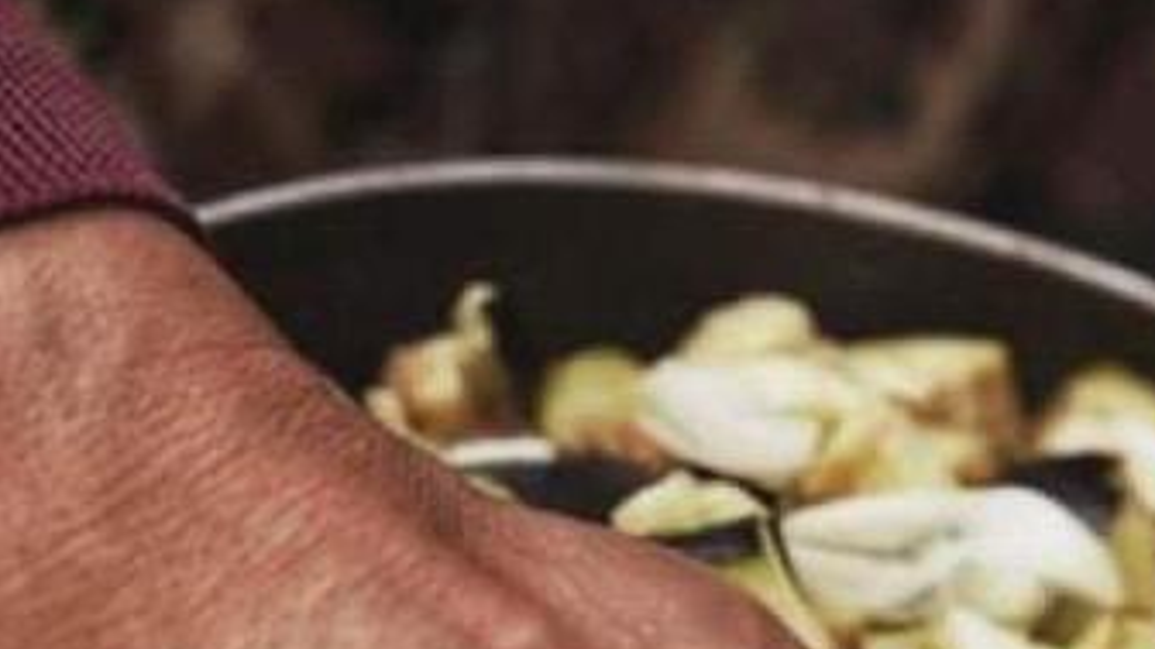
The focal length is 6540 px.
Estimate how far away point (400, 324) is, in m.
0.829
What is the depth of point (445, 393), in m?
0.801
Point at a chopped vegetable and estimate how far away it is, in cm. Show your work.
Position in the image: (950, 558)
Edge pixels: (792, 554), (1115, 564)
Span in pixels = sqrt((1115 - 792)^2 + (564 - 554)^2) = 323 px
True span: about 3.9 cm
Depth = focal length * true span / span in pixels = 6540 * 3.9 / 323 = 79.0 cm
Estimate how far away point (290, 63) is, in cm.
101.3
